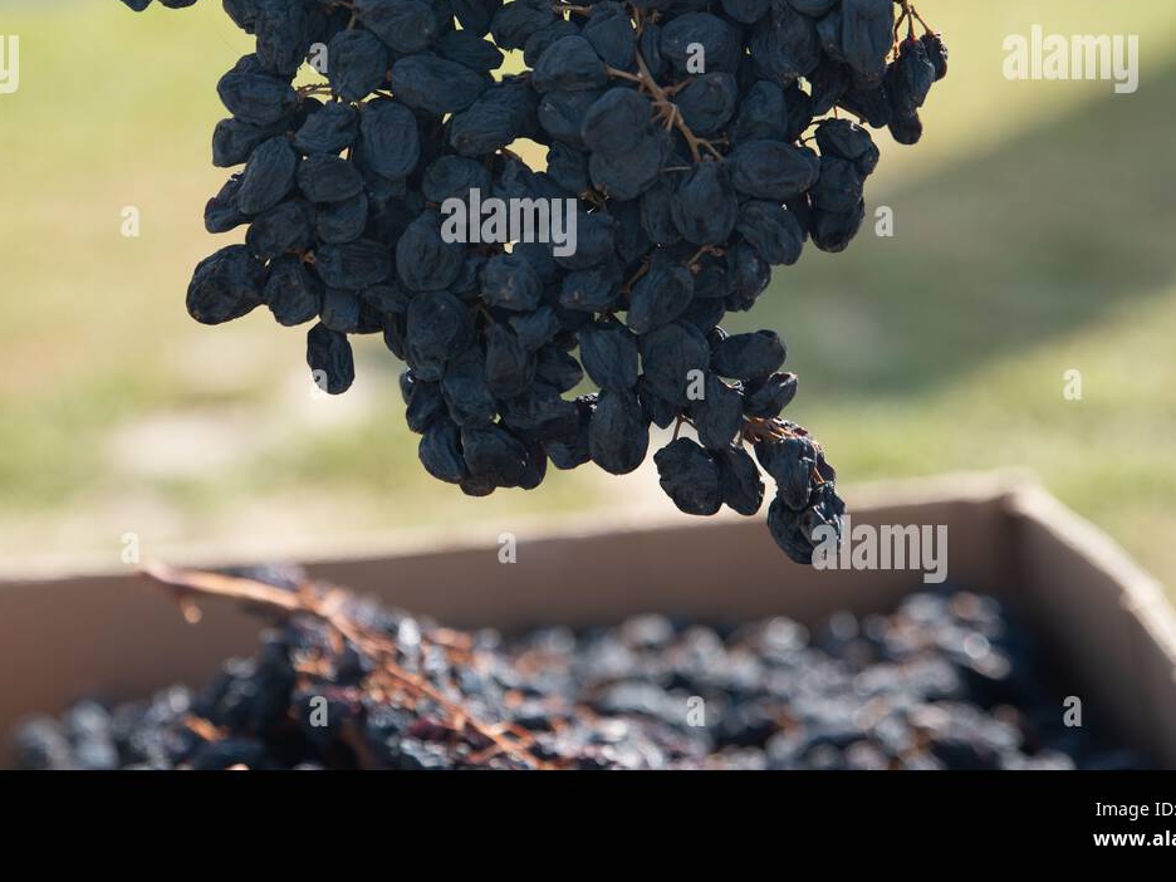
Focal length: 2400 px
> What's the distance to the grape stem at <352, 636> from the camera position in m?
Around 0.633 meters.
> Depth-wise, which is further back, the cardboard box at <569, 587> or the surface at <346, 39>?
It would be the cardboard box at <569, 587>.
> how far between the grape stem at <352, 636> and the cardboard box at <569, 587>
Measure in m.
Around 0.154 meters, point to point.
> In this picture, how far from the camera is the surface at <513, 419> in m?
I'd estimate 0.542 meters.
